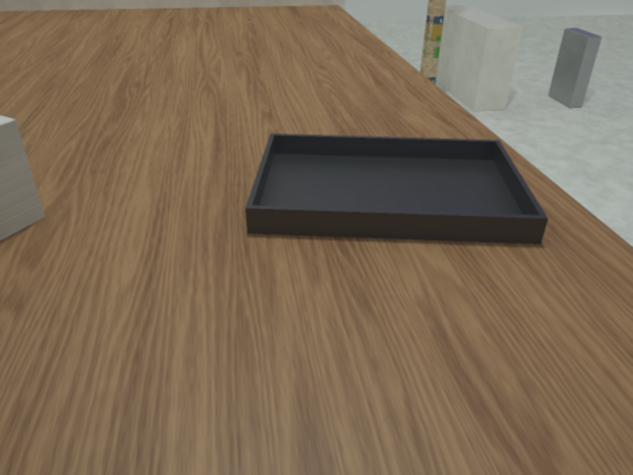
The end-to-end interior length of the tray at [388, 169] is 14.9 cm.
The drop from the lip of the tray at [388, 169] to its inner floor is 1.3 cm.
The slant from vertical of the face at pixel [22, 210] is 0°.
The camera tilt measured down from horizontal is 32°.
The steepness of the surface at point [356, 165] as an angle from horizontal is 0°.
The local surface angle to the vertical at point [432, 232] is 0°.
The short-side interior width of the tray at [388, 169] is 9.8 cm.
